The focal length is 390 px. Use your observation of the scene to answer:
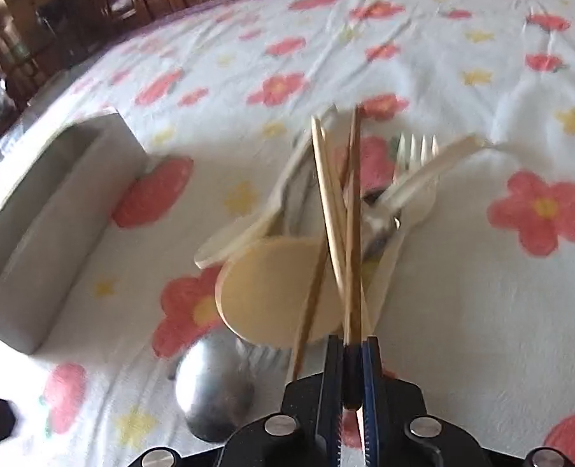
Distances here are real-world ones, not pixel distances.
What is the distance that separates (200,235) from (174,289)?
0.039m

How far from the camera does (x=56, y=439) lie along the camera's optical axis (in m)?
0.184

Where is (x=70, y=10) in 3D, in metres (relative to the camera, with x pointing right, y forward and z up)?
(-1.180, 1.578, 1.152)

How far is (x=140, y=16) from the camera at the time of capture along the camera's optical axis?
1.522 meters

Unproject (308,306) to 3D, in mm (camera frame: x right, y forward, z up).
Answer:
(8, 157, -30)

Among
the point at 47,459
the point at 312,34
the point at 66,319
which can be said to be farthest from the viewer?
the point at 312,34

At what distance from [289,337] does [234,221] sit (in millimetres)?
101

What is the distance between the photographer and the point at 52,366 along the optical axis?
8.74 inches

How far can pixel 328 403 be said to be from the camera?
8.7 cm

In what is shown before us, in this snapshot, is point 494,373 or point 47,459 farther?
point 47,459

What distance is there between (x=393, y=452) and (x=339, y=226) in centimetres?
11.7

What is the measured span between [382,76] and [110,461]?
0.321 m

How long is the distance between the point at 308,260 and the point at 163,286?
0.334 ft

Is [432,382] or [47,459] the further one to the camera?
[47,459]

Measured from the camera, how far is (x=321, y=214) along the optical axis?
0.704 feet

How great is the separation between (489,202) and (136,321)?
207mm

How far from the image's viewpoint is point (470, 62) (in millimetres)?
266

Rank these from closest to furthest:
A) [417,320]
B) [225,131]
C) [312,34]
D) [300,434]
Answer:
1. [300,434]
2. [417,320]
3. [225,131]
4. [312,34]

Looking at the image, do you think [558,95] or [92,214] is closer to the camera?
[558,95]

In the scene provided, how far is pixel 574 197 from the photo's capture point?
6.34 inches

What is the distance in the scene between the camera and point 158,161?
32.7 cm

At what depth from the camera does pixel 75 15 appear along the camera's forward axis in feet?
5.302

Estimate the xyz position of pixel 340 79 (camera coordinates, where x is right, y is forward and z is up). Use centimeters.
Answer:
(4.1, 30.7, 12.9)
